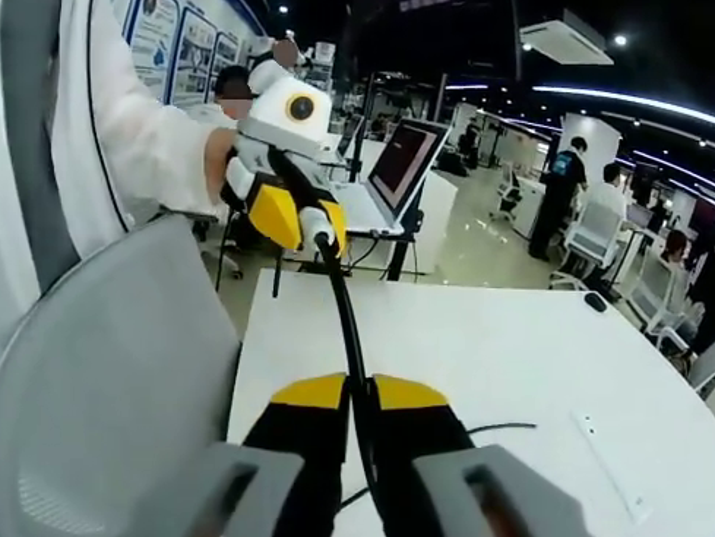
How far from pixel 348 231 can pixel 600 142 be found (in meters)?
6.15

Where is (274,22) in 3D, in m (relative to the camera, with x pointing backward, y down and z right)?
(-3.133, -3.348, -1.196)

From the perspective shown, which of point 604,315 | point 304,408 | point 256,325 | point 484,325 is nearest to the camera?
point 304,408

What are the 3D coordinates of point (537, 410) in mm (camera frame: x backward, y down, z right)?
(-439, 262, 314)

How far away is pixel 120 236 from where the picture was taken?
27.2 centimetres

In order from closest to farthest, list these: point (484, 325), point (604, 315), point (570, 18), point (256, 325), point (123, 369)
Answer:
point (123, 369) → point (256, 325) → point (484, 325) → point (604, 315) → point (570, 18)

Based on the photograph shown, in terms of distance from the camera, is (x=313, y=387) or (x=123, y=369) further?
(x=123, y=369)

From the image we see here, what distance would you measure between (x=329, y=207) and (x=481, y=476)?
173mm

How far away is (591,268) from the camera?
252.3 centimetres

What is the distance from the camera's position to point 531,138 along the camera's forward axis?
181.34 inches

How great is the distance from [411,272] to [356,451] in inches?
83.30

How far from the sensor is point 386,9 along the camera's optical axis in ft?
1.82

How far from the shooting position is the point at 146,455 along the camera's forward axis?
0.716ft

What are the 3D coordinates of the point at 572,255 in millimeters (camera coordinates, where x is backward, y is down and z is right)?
(-2756, -88, 2329)

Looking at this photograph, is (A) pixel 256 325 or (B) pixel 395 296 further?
(B) pixel 395 296

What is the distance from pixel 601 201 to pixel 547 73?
303.4 cm

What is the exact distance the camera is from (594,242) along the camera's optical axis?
2.25 metres

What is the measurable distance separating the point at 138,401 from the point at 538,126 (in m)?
6.33

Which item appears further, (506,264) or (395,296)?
(506,264)

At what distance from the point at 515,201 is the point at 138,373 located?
4.67 meters

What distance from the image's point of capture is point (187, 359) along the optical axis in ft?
1.12

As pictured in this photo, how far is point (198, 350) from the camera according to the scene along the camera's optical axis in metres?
0.36

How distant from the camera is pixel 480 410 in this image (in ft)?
1.43
